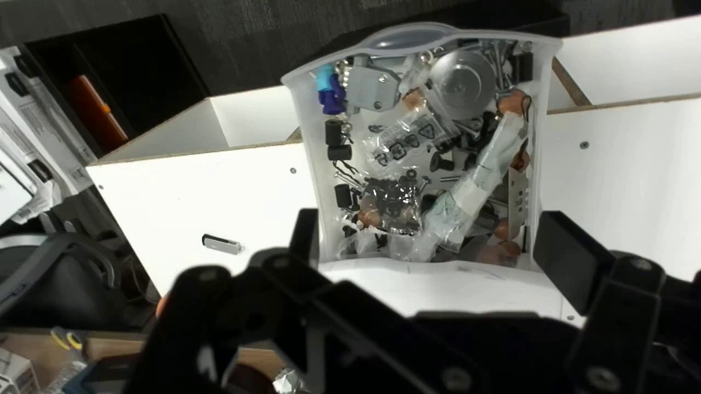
In terms of depth, which comes first from the camera: the point at (262, 369) or the point at (357, 172)?
=> The point at (357, 172), I think.
In terms of depth, which comes first from the camera: the point at (538, 344) or the point at (469, 98)?
=> The point at (538, 344), I think.
In terms of depth, which comes first from the camera: the point at (167, 332) or the point at (152, 189)?
=> The point at (167, 332), I think.
